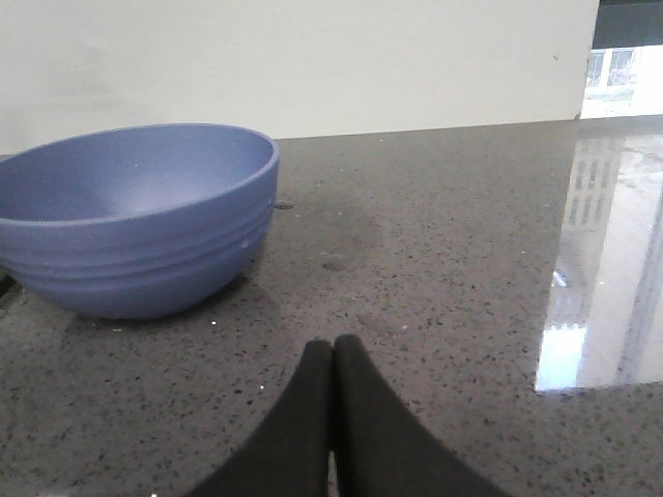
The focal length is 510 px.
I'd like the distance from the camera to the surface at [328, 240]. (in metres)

0.330 m

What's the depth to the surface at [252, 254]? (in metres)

0.251 m

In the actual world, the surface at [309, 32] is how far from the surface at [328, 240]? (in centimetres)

29.0 cm

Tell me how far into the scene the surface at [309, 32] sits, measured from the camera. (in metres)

0.525 m

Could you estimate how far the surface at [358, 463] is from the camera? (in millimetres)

68 mm

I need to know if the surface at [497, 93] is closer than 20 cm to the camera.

no

